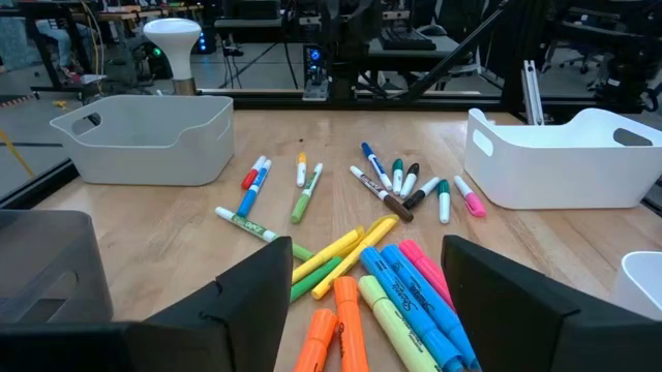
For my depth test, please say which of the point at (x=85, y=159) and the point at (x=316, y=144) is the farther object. The point at (x=316, y=144).
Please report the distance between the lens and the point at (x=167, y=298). 27.5 cm.
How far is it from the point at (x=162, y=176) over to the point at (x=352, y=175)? 24.7 cm.
